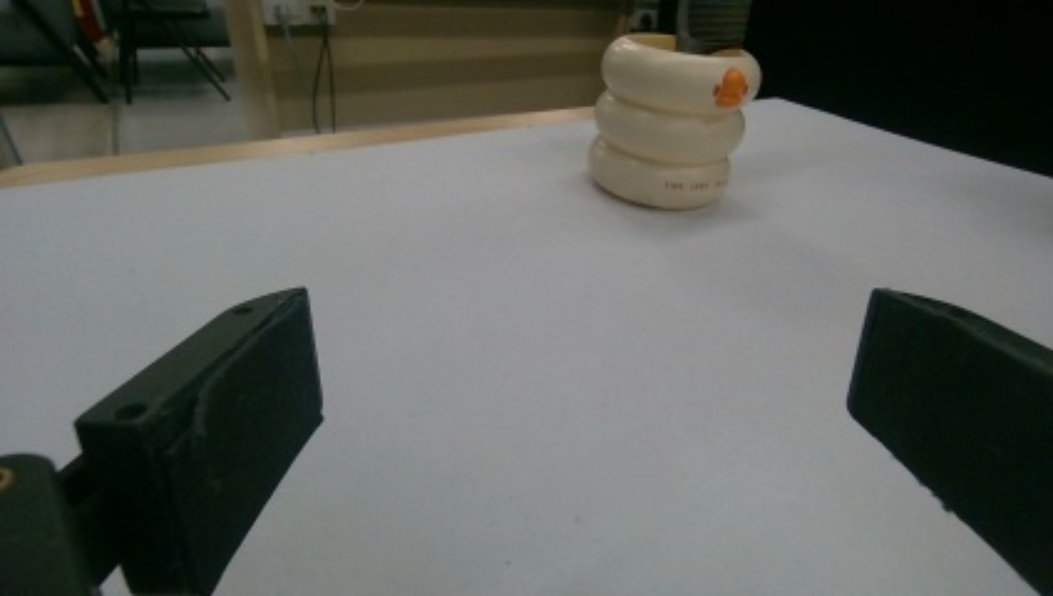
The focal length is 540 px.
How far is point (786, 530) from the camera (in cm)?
17.1
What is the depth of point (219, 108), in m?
2.687
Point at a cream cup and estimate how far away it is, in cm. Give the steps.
Position in the image: (671, 137)
Opposite edges: (596, 122), (738, 141)
Size in the image = sqrt((738 - 596)**2 + (141 - 122)**2) = 143 px
True size ~ 9.4 cm
Depth = focal length * true size / size in the image = 540 * 9.4 / 143 = 35.5 cm
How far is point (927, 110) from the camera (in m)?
0.800
